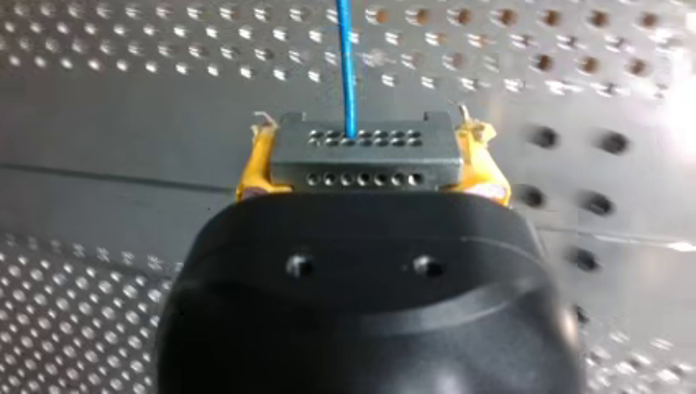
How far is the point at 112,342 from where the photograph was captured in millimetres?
356

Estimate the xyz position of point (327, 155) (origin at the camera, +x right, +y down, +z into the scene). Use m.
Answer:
(-0.005, -0.012, 0.123)

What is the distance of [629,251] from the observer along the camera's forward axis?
243 millimetres

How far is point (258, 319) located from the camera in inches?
2.80

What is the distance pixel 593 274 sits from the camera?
25.1 cm

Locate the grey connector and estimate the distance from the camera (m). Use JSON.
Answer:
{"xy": [366, 164], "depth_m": 0.122}

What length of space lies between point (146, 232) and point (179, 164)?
55mm

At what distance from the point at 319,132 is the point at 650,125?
0.17m

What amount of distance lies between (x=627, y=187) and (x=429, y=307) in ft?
0.68

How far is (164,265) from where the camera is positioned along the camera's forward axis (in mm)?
324

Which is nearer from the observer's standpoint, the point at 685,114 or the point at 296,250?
the point at 296,250

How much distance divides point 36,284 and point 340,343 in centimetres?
37.2

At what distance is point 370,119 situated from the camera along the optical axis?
25.9cm

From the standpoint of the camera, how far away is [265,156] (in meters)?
0.13

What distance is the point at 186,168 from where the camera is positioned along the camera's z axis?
29.8 cm

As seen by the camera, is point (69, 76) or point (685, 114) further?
point (69, 76)

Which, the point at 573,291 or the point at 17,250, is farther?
the point at 17,250

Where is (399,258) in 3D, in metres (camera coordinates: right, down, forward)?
(0.008, 0.009, 0.078)
